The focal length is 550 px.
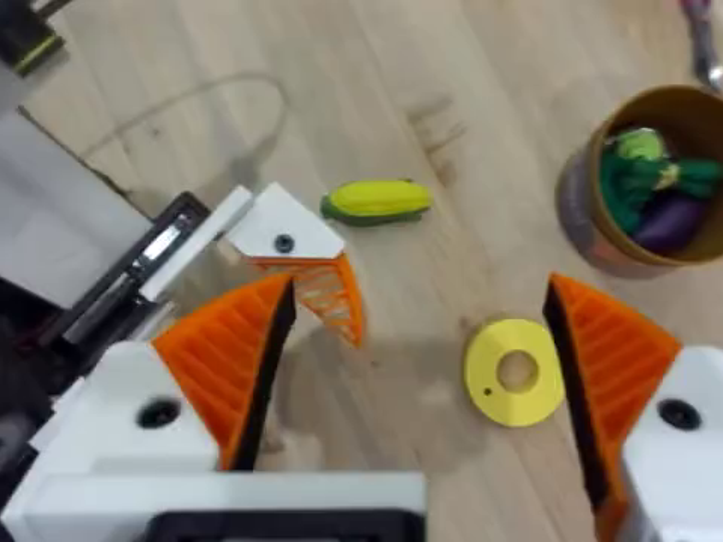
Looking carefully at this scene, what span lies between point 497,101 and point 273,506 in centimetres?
45.7

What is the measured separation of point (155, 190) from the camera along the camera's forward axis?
18.63 inches

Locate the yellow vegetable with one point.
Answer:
(378, 199)

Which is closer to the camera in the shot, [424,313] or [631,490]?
[631,490]

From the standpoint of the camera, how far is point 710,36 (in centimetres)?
49.0

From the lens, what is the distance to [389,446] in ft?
1.505

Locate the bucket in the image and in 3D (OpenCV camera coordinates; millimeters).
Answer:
(677, 181), at (247, -70, 414)

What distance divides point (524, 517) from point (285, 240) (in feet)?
1.067

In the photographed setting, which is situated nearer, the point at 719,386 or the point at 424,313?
the point at 719,386

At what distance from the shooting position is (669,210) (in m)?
0.435

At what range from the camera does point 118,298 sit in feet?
0.910

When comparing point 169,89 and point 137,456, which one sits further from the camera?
point 169,89

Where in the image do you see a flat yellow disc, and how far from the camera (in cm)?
(514, 369), 46.3 cm

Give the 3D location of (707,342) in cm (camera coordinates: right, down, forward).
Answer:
(30.9, 6.4, 47.1)

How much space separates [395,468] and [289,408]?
0.329 feet

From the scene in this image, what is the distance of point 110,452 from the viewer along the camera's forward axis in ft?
0.364

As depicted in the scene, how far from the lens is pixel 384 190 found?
17.62 inches

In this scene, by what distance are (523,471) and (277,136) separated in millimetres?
354

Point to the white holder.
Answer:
(280,238)

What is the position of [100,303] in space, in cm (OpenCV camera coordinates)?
(-12.3, 1.5, 27.3)

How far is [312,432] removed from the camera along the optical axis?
0.459 meters
